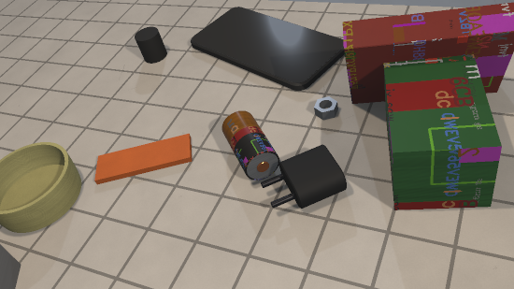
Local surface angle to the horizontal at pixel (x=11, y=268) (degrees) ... 90
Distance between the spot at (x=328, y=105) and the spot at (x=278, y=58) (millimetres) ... 75
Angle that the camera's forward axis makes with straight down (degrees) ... 46
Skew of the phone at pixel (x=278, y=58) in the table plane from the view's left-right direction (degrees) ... 43
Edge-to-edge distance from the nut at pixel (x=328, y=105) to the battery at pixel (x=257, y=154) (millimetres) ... 46
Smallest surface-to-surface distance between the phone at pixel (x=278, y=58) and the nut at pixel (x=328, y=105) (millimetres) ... 25
